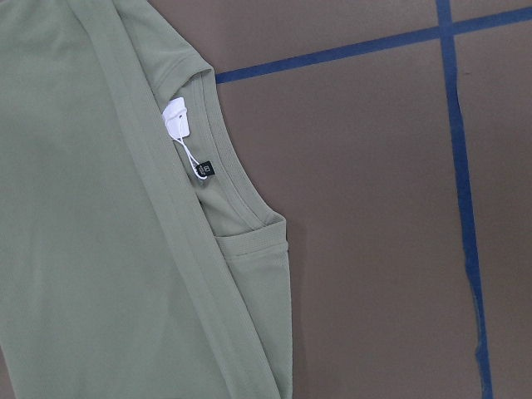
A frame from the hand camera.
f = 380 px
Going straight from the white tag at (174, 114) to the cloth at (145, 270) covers 15.7 centimeters.
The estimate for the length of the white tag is 3.7 centimeters.
